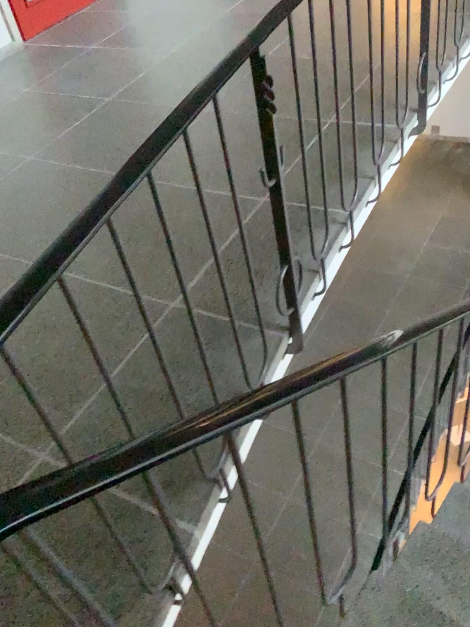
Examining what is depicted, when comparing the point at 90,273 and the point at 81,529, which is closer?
the point at 81,529

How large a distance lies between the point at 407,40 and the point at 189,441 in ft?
8.33

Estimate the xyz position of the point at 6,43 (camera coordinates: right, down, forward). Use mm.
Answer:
(-1689, -1994, 4451)

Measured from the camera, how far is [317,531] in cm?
141

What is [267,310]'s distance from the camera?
2.06 metres

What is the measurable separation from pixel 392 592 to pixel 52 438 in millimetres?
1025

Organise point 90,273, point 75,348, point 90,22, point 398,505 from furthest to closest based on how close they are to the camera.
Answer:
1. point 90,22
2. point 90,273
3. point 75,348
4. point 398,505

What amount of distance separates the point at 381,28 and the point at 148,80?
1.51 metres

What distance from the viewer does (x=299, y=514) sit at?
131cm

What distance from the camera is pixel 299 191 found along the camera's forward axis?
241 cm

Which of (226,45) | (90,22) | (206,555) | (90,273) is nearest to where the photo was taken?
(206,555)

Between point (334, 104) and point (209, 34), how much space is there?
85.9 inches

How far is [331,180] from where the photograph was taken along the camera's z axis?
2505mm

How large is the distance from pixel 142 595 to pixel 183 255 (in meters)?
1.18

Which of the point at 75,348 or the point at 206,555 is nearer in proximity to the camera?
the point at 206,555

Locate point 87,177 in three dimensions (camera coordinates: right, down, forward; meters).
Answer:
(-0.71, -0.66, 2.95)

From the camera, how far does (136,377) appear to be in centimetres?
191

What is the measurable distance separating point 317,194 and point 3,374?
1.38 m

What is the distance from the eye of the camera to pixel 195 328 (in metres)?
1.97

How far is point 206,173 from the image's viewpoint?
2.38 m

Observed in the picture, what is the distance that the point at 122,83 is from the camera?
12.2ft

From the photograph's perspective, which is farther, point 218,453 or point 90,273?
point 90,273

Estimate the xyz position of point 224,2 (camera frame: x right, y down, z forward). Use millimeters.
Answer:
(-80, -2309, 4517)
